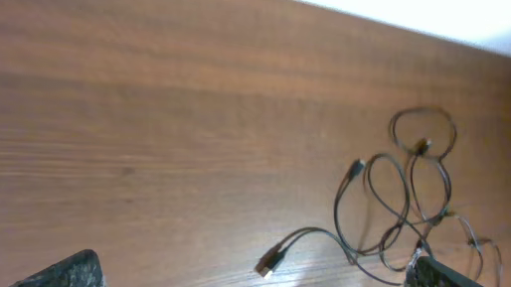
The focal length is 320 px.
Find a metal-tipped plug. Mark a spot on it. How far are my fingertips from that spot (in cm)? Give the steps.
Where the fingertips would meet: at (260, 271), depth ~ 9.5 cm
Metal-tipped plug: at (272, 257), depth ~ 43.8 cm
Forward = object depth - fingertip depth = 43.8 - 9.5 = 34.3 cm
Right of the fingertips ~ 1.4 cm
Down from the fingertips ~ 10.2 cm
Straight-line distance = sqrt(forward**2 + right**2 + down**2) = sqrt(34.3**2 + 1.4**2 + 10.2**2) = 35.8 cm
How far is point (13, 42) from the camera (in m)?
0.312
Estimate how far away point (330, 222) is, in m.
0.487
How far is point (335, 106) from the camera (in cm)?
49.9
